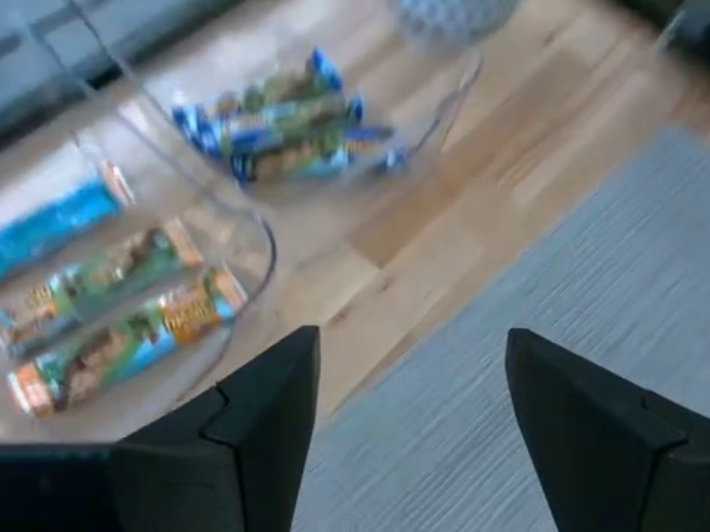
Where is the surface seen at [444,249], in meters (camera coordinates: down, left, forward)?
(-0.013, -0.066, 0.350)

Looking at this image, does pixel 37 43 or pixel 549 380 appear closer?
pixel 549 380

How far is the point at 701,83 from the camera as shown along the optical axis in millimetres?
425

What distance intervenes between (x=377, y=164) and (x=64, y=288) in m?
0.234

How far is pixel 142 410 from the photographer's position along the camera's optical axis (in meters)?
0.301

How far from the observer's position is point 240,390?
2.92 inches

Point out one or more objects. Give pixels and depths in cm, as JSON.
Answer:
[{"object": "grey mat", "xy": [611, 281], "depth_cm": 33.9}, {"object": "tabletop", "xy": [494, 163], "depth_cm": 38.3}]

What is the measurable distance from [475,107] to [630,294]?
19.8 cm

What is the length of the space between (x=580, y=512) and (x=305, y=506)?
235 millimetres

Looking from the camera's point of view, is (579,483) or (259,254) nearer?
(579,483)

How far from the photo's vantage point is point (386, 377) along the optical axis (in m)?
0.310

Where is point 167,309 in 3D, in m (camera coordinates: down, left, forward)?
(0.028, 0.119, 0.311)

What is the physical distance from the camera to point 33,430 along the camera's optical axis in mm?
295

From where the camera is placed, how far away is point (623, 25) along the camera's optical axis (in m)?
0.455

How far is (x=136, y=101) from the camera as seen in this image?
402 millimetres

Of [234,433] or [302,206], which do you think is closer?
[234,433]

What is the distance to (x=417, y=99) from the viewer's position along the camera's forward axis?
40.9cm

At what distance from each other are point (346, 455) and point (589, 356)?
174 mm
